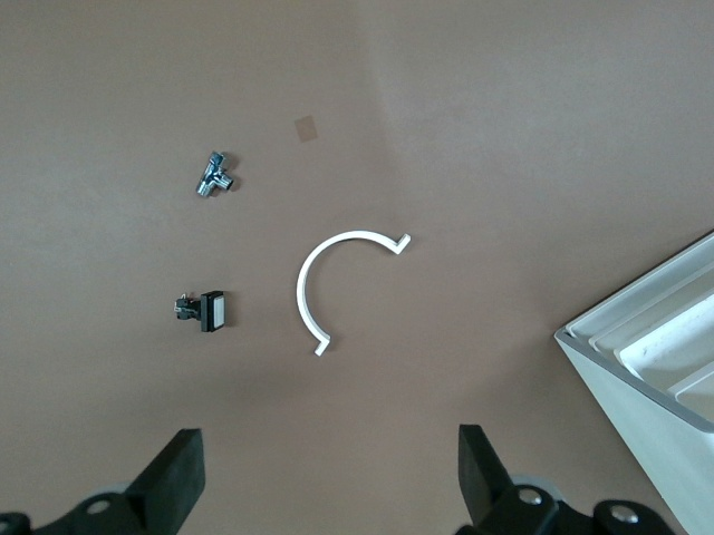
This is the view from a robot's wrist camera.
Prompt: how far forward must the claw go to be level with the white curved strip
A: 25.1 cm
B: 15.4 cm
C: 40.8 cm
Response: C

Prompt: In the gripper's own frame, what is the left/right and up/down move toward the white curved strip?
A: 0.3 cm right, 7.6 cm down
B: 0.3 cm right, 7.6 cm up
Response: B

